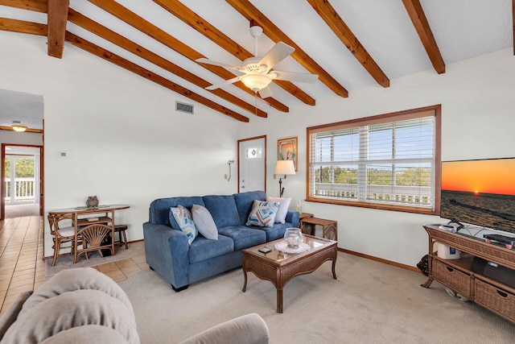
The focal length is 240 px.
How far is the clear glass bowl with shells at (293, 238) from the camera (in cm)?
257.6
